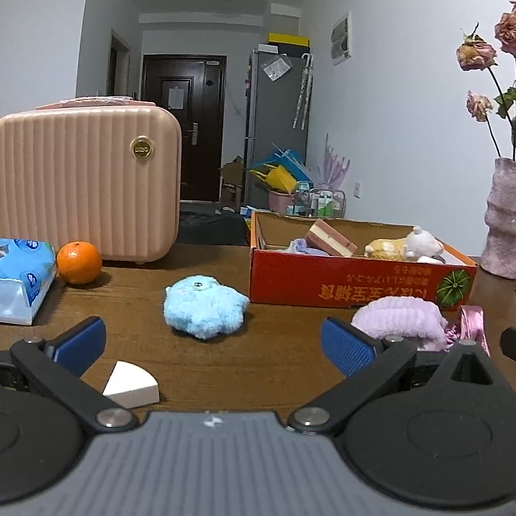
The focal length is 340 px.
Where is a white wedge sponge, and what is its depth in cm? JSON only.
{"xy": [132, 386], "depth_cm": 22.7}
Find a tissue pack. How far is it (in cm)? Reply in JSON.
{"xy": [6, 286], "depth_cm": 30.1}
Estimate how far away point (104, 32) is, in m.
2.76
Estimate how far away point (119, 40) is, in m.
3.25
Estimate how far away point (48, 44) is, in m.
2.23
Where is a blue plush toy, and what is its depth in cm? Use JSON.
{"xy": [199, 306], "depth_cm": 33.2}
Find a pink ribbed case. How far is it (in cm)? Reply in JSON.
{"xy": [72, 172], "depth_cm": 44.9}
